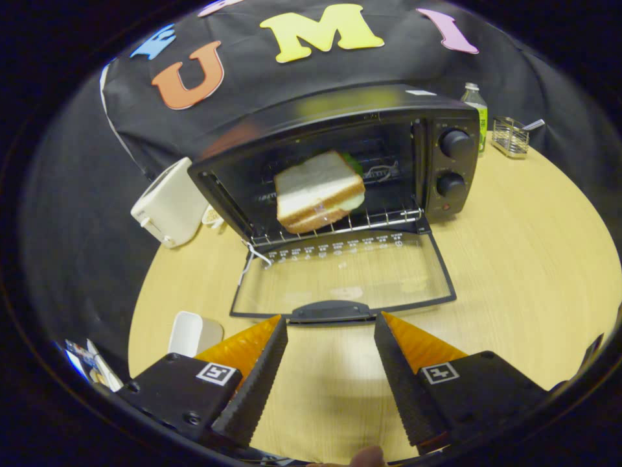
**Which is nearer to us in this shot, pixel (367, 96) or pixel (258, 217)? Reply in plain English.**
Closer: pixel (367, 96)

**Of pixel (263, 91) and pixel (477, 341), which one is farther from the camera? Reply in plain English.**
Looks like pixel (263, 91).

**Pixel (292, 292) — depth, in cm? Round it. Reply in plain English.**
I'd say 27 cm.

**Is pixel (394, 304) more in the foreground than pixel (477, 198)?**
yes

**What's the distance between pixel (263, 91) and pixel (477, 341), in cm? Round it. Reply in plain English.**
Roughly 81 cm.

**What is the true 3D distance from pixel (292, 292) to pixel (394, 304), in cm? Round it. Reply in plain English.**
Straight line: 14 cm.

